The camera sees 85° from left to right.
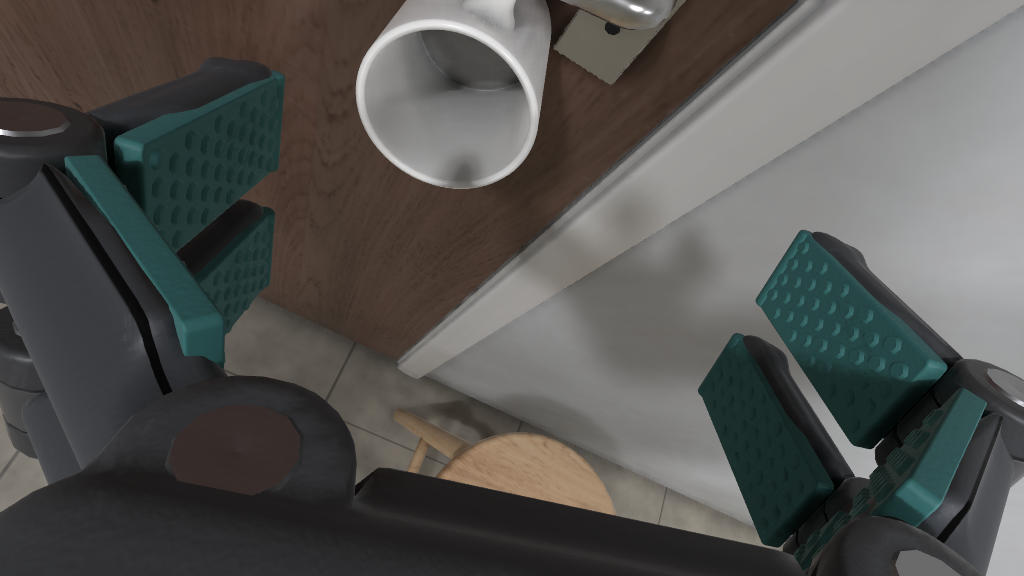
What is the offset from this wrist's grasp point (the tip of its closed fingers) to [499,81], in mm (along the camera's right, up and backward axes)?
(-10, 112, -192)

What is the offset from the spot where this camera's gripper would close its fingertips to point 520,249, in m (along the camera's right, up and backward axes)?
(0.006, 0.032, -0.441)

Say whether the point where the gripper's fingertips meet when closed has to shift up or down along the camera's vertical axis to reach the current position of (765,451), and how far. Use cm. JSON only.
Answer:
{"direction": "down", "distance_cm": 4.2}

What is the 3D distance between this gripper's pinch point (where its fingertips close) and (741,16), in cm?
22.1

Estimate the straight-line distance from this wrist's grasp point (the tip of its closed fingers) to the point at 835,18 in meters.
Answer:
0.216

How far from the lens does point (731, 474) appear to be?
1.020 metres

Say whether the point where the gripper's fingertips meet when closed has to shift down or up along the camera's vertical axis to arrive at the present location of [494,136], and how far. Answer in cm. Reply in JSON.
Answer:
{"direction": "up", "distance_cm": 7.1}

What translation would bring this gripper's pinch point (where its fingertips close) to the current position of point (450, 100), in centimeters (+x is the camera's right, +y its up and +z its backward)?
(-3.7, 9.8, -18.3)

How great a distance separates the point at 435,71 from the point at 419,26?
10.4 cm

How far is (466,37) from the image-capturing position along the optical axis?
304mm

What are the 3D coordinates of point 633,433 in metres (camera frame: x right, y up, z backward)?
(0.221, -0.264, -1.009)

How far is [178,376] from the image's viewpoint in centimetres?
4.8

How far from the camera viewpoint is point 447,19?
0.213 meters

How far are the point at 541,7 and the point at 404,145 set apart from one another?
0.097m

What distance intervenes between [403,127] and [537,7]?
0.285 ft

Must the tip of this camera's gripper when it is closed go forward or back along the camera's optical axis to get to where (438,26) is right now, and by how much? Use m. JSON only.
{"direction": "forward", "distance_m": 0.084}

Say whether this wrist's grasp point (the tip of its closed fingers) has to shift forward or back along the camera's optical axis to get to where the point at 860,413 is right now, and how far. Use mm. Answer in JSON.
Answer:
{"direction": "back", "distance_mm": 33}

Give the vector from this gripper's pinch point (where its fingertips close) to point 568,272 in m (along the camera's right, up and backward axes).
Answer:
(0.051, 0.007, -0.404)

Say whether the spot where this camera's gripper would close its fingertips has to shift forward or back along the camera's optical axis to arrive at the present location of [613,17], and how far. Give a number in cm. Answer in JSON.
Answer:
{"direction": "forward", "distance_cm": 9.5}

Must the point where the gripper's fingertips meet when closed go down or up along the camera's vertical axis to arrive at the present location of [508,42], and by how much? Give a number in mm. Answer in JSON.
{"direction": "up", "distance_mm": 90}
